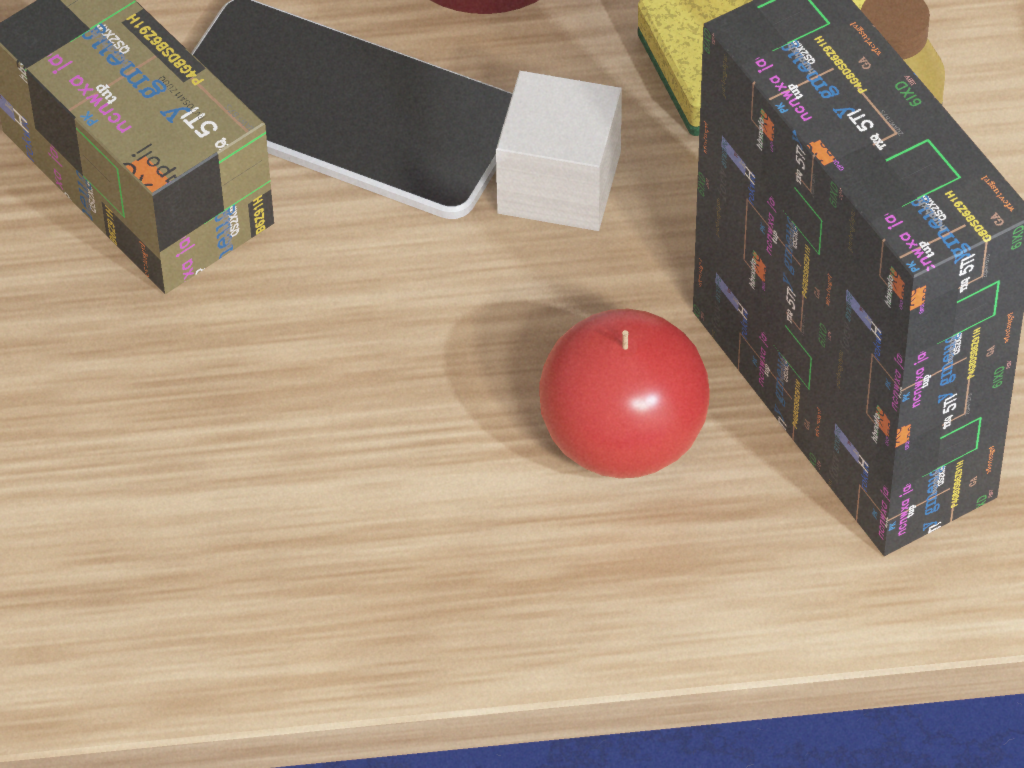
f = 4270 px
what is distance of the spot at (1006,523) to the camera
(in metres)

Around 1.84 m.

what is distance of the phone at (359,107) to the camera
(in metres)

Around 1.97 m.

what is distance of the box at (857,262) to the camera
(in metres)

Around 1.72 m.

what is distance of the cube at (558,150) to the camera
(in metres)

Around 1.91 m.

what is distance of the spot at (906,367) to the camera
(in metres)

Around 1.72 m.

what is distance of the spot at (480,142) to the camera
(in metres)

Around 1.96 m.

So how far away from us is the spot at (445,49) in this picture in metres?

Its depth is about 2.00 m.

